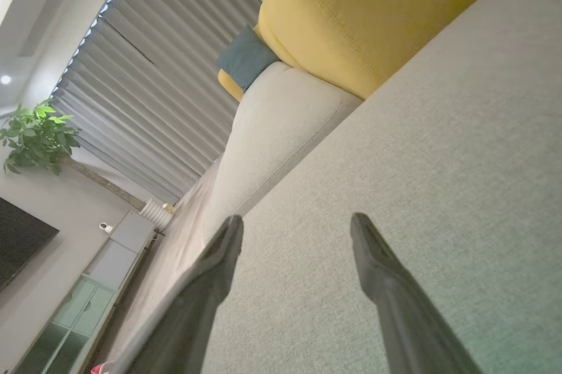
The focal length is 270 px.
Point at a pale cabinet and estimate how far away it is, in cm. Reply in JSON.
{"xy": [109, 267], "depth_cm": 239.7}
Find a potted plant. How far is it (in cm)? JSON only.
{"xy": [39, 137], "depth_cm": 267.3}
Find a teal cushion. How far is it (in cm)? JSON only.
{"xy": [246, 59], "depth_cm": 245.8}
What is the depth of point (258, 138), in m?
0.79
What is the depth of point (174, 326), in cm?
6.3
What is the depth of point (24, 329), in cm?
188.4
